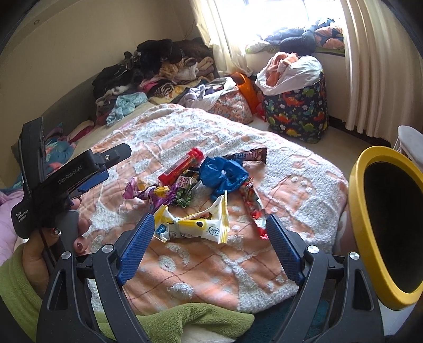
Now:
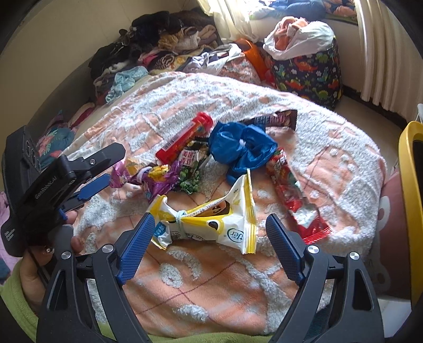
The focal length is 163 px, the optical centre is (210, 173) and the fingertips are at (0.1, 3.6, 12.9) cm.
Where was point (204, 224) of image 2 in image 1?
[193, 224]
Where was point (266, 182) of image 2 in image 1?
[239, 201]
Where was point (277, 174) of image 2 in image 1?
[246, 194]
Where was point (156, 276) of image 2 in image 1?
[156, 264]
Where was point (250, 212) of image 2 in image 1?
[225, 218]
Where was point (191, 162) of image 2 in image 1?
[186, 185]
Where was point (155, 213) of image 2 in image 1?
[158, 218]
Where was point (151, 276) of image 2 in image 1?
[152, 264]
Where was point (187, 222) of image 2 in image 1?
[182, 223]
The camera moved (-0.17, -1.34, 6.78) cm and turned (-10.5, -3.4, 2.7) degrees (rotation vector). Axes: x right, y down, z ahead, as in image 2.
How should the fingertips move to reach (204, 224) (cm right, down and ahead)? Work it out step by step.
Match in image 1: (193, 224)
Lens distortion: too large to triangulate
Estimated depth ~ 11.8 cm
Right of the camera = (x - centre x) * depth / focal length = (204 - 210) * 11.8 / 163 = -0.4 cm
Down from the camera = (y - centre y) * depth / focal length = (224 - 173) * 11.8 / 163 = 3.7 cm
From the fingertips = (right, down, depth) - fingertips = (-0.4, 3.7, 11.8) - (0.1, 3.6, 12.9) = (-0.5, 0.1, -1.1) cm
Between the fingers? yes
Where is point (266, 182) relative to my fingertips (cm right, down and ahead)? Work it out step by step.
Match in image 1: (239, 201)
Lens distortion: too large to triangulate
Estimated depth ~ 15.4 cm
Right of the camera ~ 5.5 cm
Down from the camera ~ 0.9 cm
From the fingertips = (right, down, depth) - fingertips = (5.5, 0.9, 15.4) - (0.1, 3.6, 12.9) = (5.4, -2.7, 2.5) cm
Between the fingers? no
